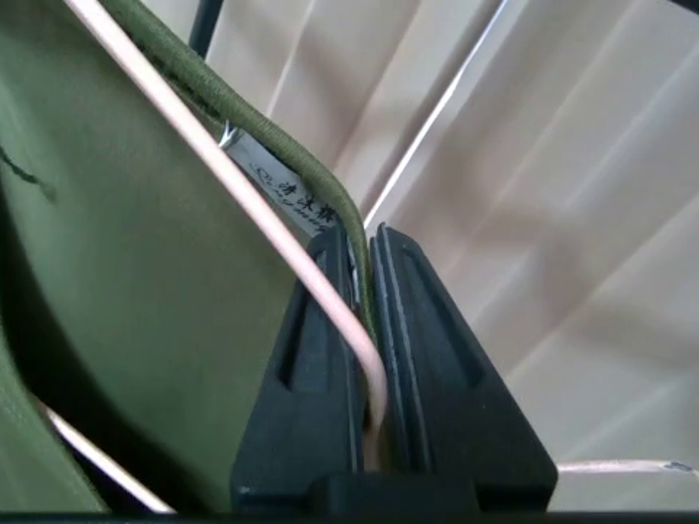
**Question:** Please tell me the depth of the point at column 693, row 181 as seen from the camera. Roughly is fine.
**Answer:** approximately 0.38 metres

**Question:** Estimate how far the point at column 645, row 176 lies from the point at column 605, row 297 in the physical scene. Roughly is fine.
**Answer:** approximately 0.12 metres

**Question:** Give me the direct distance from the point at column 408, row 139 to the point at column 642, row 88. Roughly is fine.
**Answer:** approximately 0.21 metres

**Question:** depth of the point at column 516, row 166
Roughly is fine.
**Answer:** approximately 0.45 metres

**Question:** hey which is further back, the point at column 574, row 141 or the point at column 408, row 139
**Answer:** the point at column 408, row 139

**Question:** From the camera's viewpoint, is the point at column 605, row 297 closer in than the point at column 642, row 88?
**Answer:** no

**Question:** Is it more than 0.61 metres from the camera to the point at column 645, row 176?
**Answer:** no

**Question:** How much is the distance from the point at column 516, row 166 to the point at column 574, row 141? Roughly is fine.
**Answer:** approximately 0.05 metres

